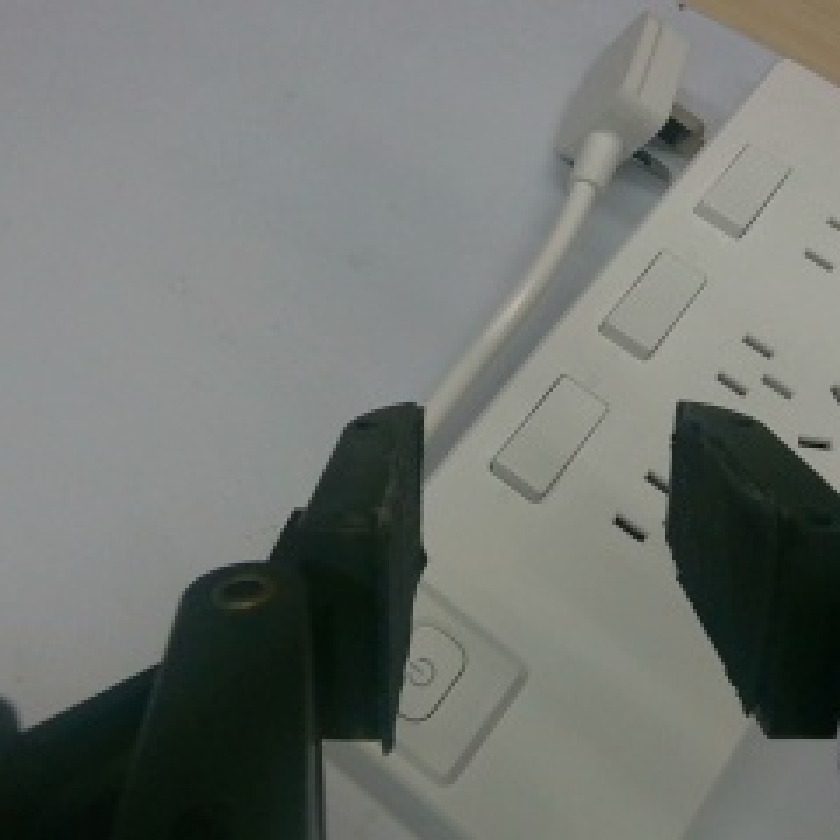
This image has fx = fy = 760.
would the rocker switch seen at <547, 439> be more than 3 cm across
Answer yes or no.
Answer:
No.
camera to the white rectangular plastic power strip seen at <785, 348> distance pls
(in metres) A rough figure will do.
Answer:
0.18 m.
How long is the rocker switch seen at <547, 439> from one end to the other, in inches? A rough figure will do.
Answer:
1 in.
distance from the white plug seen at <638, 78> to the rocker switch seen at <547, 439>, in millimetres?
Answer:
100 mm.
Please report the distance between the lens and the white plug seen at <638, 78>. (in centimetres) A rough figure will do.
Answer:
20 cm.
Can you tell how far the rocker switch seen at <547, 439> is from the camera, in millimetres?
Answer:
172 mm.
